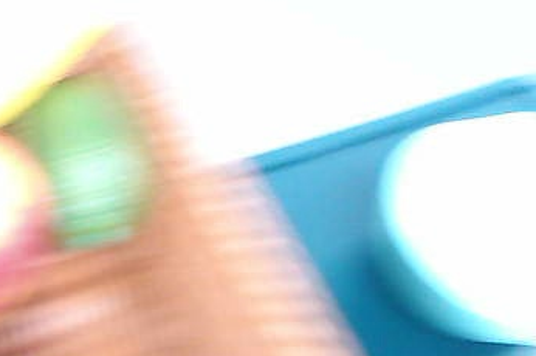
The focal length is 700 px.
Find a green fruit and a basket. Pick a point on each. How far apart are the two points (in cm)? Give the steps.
Green fruit: at (81, 132), depth ≈ 30.2 cm
Basket: at (185, 344), depth ≈ 30.7 cm
Offset in the image plane ≈ 10.2 cm
Depth offset = 30.7 − 30.2 = 0.5 cm
Total distance = √(offset in the image plane² + depth offset²) = √(10.2² + 0.5²) = 10.2 cm
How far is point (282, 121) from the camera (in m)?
0.42
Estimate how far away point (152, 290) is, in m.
0.32
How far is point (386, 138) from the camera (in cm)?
43.2
